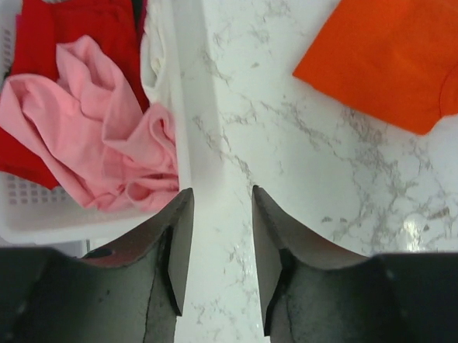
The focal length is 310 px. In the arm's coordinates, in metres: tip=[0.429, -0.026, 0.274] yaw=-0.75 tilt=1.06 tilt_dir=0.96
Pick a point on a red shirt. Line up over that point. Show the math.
Red shirt: at (65, 17)
Spot straight below the gripper: (275, 203)
Error right in the image ≈ -0.245 m
Error up in the image ≈ 0.238 m
Image right, in the arm's axes = (cos(yaw), sin(yaw)) = (cos(-0.75), sin(-0.75)) = (0.732, -0.682)
Image up, in the arm's axes = (-sin(yaw), cos(yaw)) = (0.682, 0.732)
Move = error right × image right + error up × image up = -0.245 × (0.732, -0.682) + 0.238 × (0.682, 0.732) = (-0.017, 0.341) m
Goal = tip + move = (0.429, -0.026) + (-0.017, 0.341) = (0.412, 0.315) m
Distance to move = √((-0.017)² + 0.341²) = 0.341 m
Lined up before the move (within 0.02 m)? 0.341 ≥ 0.02, so no
